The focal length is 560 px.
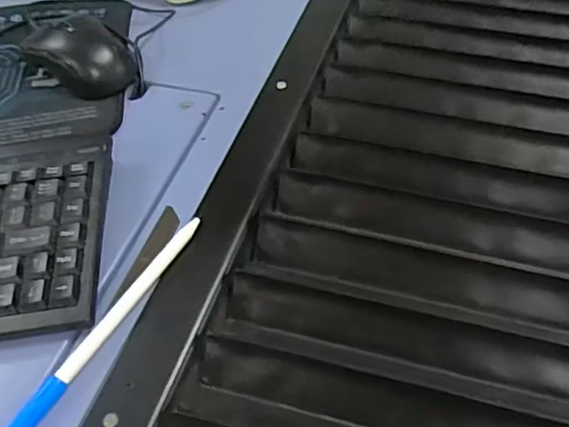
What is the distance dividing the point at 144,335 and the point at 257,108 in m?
0.200

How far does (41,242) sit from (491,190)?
297 mm

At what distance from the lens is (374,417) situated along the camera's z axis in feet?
0.989

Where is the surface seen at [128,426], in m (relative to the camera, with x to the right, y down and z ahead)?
(-0.082, 0.113, 0.300)

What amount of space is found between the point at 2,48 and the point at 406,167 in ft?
1.232

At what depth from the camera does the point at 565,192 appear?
37.6 cm

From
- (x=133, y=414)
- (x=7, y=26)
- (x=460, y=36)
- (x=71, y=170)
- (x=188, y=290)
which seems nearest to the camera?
(x=133, y=414)

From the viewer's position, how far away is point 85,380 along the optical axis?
31.0cm

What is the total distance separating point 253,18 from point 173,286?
286 mm

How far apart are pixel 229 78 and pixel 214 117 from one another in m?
0.045

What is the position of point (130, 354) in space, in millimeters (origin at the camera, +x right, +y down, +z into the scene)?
(-86, 79, 320)

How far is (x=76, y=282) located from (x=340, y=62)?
27.4 cm

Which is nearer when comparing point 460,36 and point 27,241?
point 27,241

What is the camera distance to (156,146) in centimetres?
42.4

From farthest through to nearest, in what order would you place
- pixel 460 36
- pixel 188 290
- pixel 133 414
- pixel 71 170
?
pixel 460 36
pixel 71 170
pixel 188 290
pixel 133 414

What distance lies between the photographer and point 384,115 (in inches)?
17.01

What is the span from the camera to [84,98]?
0.468 meters

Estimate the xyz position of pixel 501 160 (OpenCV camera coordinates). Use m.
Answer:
(0.158, -0.038, 0.399)

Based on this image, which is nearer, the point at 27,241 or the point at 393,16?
the point at 27,241

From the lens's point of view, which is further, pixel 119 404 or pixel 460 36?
pixel 460 36

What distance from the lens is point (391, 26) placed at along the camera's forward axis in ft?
1.636

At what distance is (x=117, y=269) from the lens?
13.97 inches

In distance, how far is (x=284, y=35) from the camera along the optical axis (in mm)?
494
